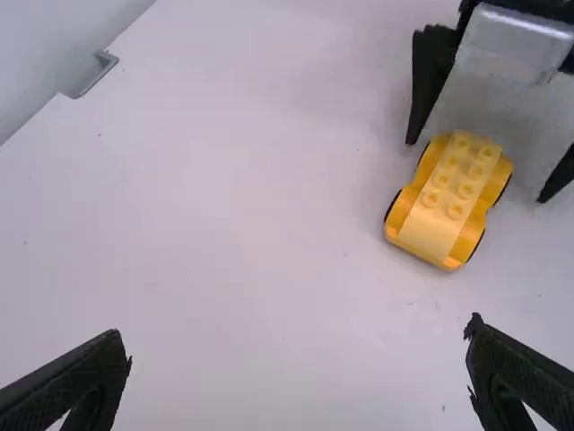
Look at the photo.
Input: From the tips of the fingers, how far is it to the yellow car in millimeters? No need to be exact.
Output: About 147 millimeters
